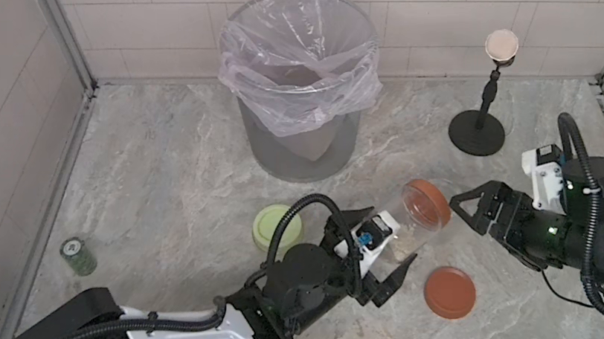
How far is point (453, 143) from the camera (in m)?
1.118
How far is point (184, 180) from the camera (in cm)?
105.5
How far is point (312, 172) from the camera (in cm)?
107.0
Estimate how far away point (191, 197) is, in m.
1.031
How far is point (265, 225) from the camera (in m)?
0.885
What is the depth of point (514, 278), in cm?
93.0
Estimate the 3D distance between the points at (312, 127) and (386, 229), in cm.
25.2
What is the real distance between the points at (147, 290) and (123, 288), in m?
0.044
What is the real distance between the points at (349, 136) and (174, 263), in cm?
41.0
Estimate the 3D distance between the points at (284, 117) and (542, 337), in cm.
53.8
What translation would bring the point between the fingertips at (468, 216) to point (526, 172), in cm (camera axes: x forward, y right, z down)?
-4.1, 6.3, -6.3
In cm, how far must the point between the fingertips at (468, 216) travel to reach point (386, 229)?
14.3
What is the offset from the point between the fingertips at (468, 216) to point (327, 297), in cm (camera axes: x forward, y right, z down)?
-6.2, -19.3, 9.1
